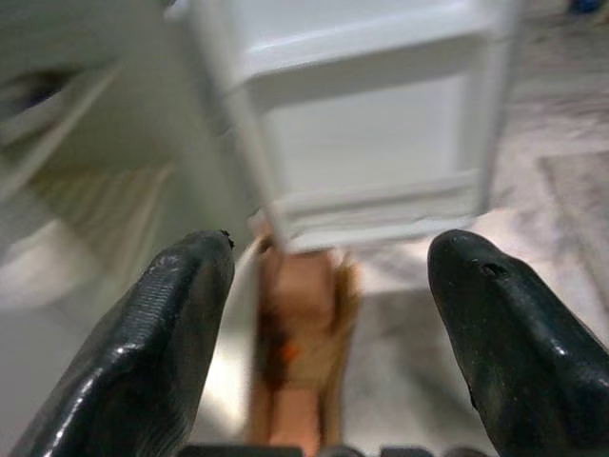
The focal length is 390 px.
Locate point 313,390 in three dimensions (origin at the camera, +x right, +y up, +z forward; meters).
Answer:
(0.013, -0.333, 0.796)

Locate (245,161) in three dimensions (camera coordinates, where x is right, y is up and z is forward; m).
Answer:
(-0.102, 0.112, 0.631)

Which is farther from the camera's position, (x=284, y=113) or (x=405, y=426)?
(x=405, y=426)

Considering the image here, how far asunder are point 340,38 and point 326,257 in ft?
1.615

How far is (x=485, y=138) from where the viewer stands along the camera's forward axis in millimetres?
548

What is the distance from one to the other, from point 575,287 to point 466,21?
2.330ft

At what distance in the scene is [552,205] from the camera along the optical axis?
1.050m

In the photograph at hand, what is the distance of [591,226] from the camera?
3.216 ft

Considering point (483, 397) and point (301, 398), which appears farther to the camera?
point (301, 398)

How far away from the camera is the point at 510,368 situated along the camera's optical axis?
65mm

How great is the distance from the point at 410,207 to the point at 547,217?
0.575 metres

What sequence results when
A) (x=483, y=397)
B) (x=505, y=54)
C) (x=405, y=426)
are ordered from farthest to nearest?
(x=405, y=426)
(x=505, y=54)
(x=483, y=397)

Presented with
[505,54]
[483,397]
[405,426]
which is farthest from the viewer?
[405,426]

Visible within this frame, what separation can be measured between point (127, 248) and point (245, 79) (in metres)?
0.282

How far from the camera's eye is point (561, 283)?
884mm

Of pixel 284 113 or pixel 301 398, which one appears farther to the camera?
pixel 301 398

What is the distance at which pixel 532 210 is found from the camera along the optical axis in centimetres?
104.8

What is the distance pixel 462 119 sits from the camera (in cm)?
54.2

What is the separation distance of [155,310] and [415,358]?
871 millimetres

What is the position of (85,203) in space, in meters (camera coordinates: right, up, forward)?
(-0.350, 0.042, 0.603)

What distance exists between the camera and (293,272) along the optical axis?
81.8cm

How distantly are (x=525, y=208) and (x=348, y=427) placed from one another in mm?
745

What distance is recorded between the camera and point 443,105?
21.01 inches
